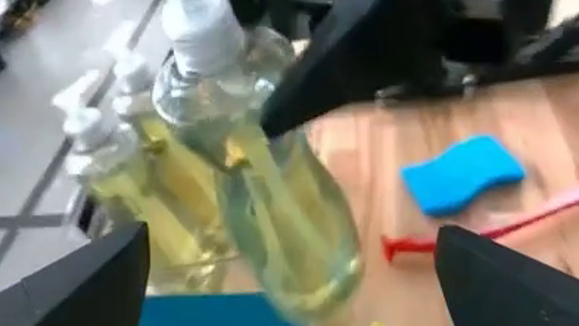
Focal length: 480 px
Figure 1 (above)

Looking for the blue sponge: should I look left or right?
Right

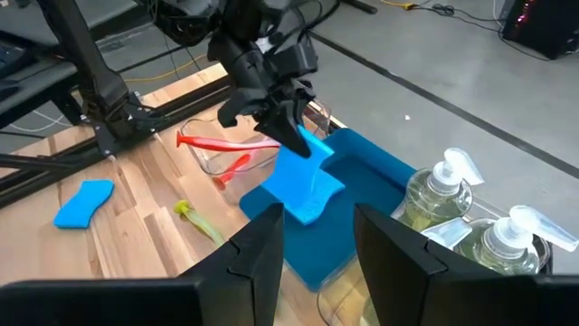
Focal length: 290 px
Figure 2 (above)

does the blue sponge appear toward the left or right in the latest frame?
Left

